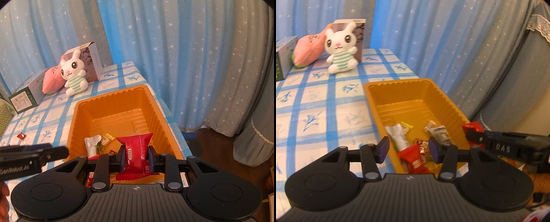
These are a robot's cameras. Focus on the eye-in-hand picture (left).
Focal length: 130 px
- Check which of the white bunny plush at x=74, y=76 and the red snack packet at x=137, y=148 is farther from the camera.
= white bunny plush
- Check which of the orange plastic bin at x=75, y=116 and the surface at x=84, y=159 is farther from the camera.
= orange plastic bin at x=75, y=116
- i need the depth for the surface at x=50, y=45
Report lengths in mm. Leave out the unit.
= 628
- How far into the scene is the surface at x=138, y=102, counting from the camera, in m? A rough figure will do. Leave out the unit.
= 0.38
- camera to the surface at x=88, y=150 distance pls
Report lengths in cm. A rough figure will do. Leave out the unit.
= 28
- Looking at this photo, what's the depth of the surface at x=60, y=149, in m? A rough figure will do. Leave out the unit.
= 0.17
